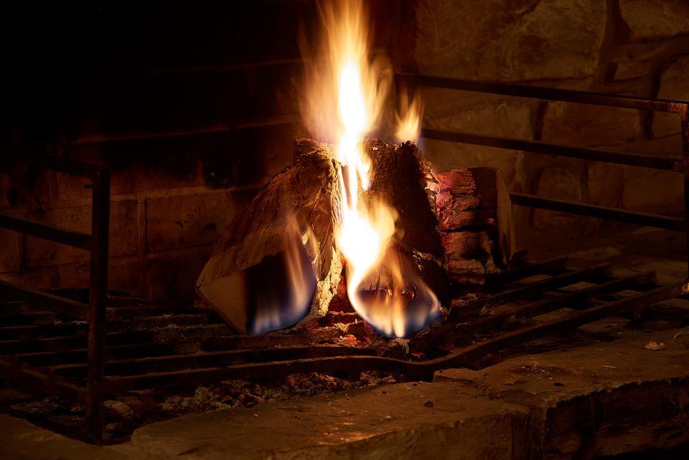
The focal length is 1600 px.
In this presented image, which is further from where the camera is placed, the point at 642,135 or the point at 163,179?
the point at 642,135

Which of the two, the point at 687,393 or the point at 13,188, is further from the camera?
the point at 13,188

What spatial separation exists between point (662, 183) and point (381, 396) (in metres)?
4.80

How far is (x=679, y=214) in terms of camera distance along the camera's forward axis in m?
9.17

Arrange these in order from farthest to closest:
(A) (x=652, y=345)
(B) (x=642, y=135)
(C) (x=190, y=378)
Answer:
(B) (x=642, y=135), (A) (x=652, y=345), (C) (x=190, y=378)

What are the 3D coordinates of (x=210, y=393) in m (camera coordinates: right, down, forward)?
(-0.41, 0.50, 4.89)

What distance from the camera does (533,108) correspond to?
8.54m

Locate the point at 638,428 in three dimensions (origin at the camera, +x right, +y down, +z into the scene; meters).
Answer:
(0.90, 0.61, 4.90)

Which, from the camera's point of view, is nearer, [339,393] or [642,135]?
[339,393]

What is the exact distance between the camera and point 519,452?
179 inches

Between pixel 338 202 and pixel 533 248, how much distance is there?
284 centimetres

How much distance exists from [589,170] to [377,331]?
11.9 feet

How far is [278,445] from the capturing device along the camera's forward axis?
13.1 feet

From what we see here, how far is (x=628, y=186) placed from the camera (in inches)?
359

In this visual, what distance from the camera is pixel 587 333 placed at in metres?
6.13

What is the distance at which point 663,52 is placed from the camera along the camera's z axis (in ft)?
28.0

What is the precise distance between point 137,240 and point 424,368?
2131 mm

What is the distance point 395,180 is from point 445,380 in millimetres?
1288

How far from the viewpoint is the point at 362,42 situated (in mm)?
7383

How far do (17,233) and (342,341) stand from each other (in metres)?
1.53

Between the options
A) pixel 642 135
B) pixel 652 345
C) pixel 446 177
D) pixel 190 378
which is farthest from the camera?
pixel 642 135

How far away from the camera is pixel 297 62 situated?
712 cm

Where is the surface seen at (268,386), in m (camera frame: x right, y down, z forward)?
(-0.24, 0.49, 5.01)
